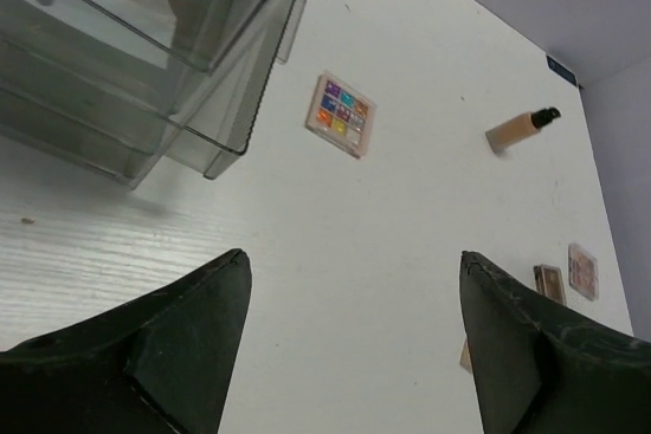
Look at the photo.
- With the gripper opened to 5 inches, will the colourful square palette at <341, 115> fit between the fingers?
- Yes
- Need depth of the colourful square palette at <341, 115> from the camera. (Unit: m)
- The colourful square palette at <341, 115> sits about 0.49 metres away.
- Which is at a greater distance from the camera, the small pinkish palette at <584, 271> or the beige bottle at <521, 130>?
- The small pinkish palette is deeper.
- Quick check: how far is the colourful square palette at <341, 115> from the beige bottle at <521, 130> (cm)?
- Looks like 28 centimetres.
